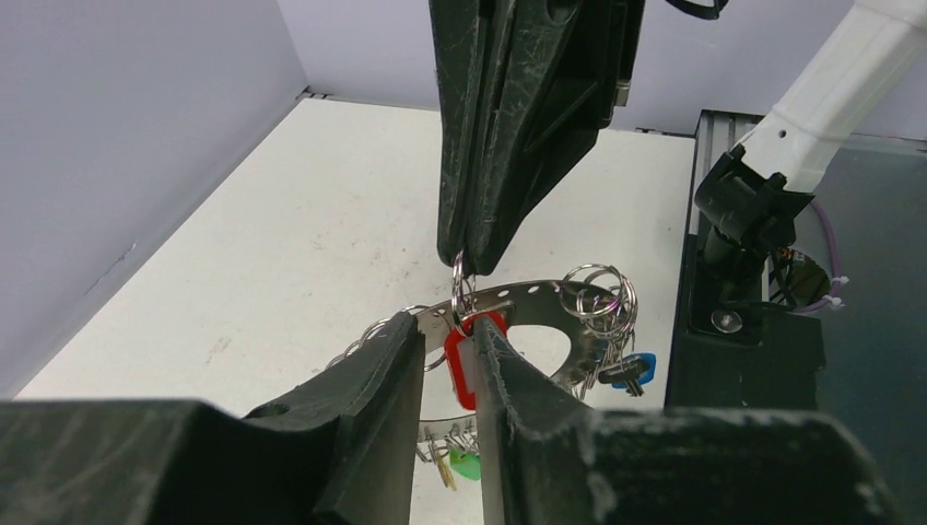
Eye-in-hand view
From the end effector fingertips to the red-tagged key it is 0.010 metres.
